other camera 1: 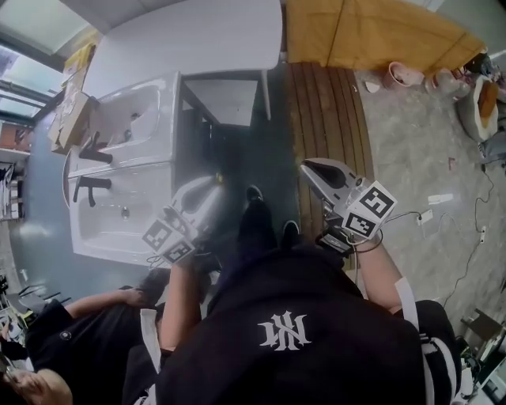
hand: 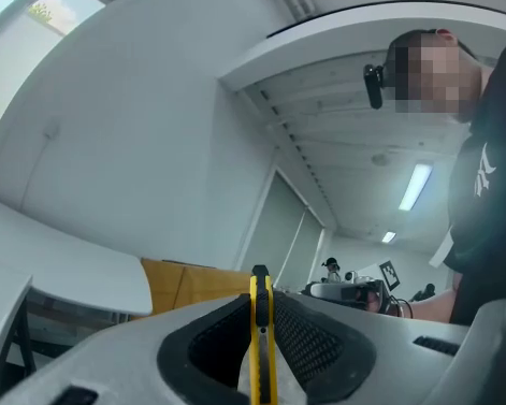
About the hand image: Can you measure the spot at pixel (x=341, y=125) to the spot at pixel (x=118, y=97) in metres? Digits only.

2.10

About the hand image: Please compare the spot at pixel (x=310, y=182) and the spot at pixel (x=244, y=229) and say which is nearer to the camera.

spot at pixel (x=244, y=229)

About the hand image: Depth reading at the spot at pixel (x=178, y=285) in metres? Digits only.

1.20

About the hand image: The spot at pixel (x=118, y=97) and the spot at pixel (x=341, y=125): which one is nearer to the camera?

spot at pixel (x=118, y=97)

